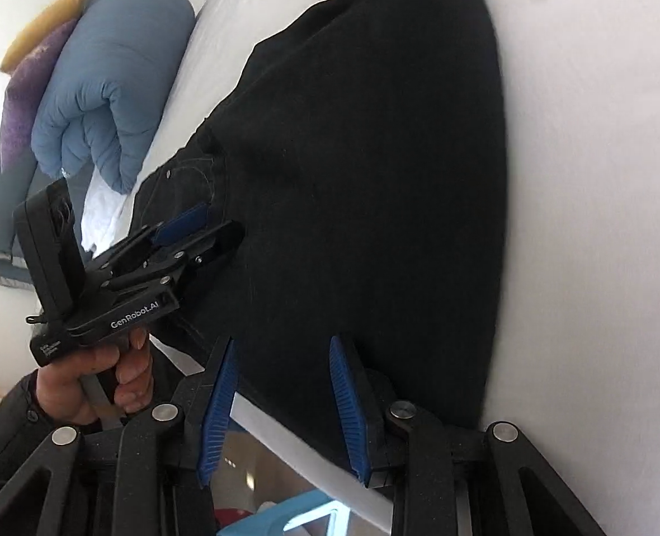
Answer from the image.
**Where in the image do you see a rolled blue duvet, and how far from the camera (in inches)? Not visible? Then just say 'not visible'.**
109,87, 25.7 inches

